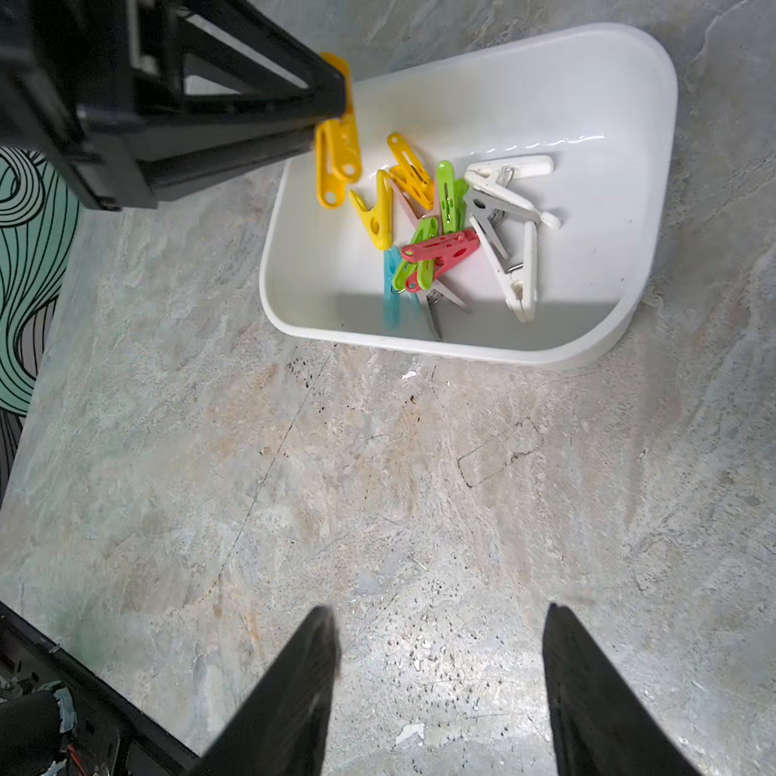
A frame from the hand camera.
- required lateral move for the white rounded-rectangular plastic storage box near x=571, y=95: right
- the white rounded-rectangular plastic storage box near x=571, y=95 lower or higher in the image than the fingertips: higher
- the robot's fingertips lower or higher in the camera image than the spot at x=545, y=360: lower
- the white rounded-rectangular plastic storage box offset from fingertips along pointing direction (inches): 9
